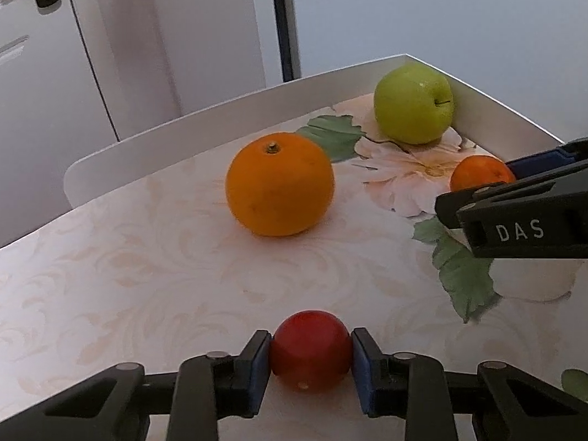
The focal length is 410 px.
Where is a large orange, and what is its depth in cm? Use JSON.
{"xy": [279, 179], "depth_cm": 19.7}
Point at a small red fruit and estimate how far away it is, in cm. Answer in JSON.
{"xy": [310, 350], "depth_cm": 13.4}
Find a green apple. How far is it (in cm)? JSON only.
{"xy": [414, 107], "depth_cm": 24.4}
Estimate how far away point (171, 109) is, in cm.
109.1
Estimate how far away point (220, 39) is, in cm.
41.8
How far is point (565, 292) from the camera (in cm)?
17.7
